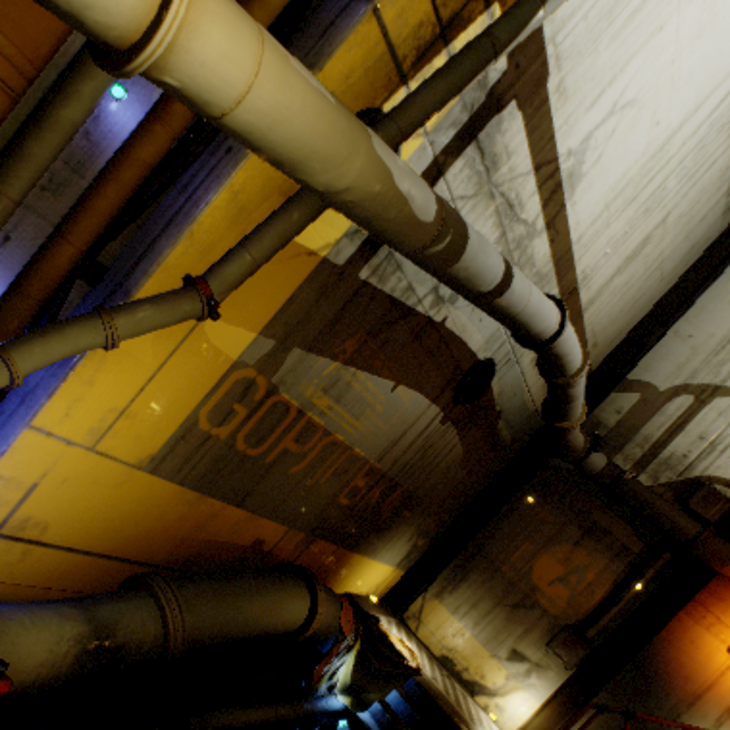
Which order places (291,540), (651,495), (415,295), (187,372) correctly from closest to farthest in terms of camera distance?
(187,372) → (415,295) → (291,540) → (651,495)

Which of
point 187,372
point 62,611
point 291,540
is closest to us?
point 62,611

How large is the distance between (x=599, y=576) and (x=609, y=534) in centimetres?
81

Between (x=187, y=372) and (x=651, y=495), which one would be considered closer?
(x=187, y=372)

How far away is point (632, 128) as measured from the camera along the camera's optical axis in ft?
27.6

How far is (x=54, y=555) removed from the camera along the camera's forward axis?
215 inches

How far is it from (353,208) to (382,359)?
11.3ft

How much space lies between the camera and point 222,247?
501cm

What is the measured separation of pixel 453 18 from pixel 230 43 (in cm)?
311

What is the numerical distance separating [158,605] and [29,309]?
2840 mm

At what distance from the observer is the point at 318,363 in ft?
21.8

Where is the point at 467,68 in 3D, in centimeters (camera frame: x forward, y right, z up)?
(519, 75, 223)

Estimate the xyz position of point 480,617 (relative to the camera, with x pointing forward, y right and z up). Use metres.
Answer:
(11.71, 2.24, -4.95)

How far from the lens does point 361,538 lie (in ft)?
32.6

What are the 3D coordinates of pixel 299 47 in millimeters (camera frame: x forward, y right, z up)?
(4993, -522, 2352)

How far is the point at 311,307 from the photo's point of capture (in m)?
6.10

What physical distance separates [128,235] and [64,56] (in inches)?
49.9

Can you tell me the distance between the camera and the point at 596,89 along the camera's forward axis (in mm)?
7398

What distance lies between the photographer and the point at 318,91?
11.5ft

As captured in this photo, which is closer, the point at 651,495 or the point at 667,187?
the point at 667,187

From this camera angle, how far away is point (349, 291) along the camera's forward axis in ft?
20.9

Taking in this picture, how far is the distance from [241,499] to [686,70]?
754cm

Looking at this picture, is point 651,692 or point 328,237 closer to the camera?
point 328,237
